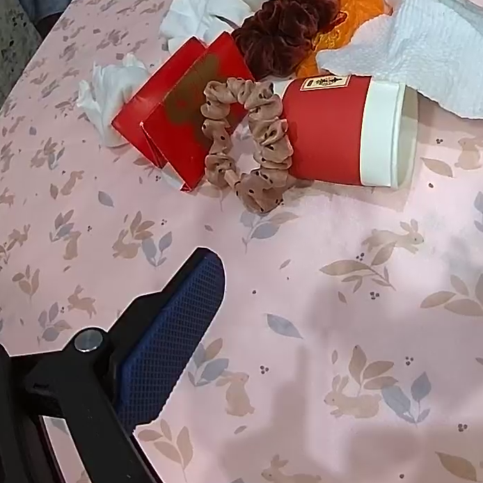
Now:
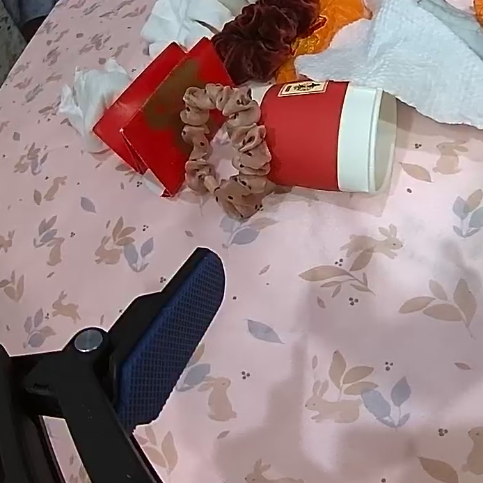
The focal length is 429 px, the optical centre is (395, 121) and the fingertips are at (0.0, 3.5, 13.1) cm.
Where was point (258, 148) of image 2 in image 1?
[280, 142]
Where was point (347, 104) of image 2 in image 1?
[370, 99]
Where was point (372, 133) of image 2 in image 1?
[395, 128]
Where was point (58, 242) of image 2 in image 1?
[74, 236]
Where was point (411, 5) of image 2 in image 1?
[432, 1]
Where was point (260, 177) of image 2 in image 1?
[281, 171]
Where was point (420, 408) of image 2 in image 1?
[436, 404]
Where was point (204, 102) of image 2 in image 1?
[226, 96]
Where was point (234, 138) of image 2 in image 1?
[256, 132]
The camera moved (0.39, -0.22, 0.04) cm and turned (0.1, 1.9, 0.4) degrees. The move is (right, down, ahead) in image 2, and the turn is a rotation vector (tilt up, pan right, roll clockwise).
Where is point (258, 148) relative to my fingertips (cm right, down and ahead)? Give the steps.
Same point in image 1: (280, 142)
Lens distortion: small
With the camera's turn undone = (280, 142) rotated by (-0.1, -1.9, -0.4) degrees = (265, 144)
Disparity in x = 265 - 258 = 7 px, too small to triangulate
Estimated depth ≈ 21.1 cm
Right of the camera ≈ -7.0 cm
Down from the camera ≈ 1.4 cm
From the fingertips = (right, down, depth) - fingertips = (-7.0, 1.4, 21.1) - (0.0, 3.5, 13.1) = (-7.0, -2.1, 8.0) cm
If I closed now, would that point be between the fingertips? no
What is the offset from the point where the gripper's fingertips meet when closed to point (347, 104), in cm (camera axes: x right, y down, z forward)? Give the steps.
Same point in image 1: (370, 99)
Lens distortion: small
With the camera's turn undone = (370, 99) rotated by (-0.1, -1.9, -0.4) degrees = (356, 100)
Disparity in x = 356 - 347 = 9 px, too small to triangulate
Estimated depth ≈ 21.5 cm
Right of the camera = (x - centre x) * depth / focal length = (347 - 395) * 21.5 / 429 = -2.4 cm
Down from the camera = (y - centre y) * depth / focal length = (104 - 121) * 21.5 / 429 = -0.9 cm
From the fingertips = (right, down, depth) - fingertips = (-2.4, -0.9, 21.5) - (0.0, 3.5, 13.1) = (-2.4, -4.4, 8.4) cm
If I closed now, would that point be between the fingertips? no
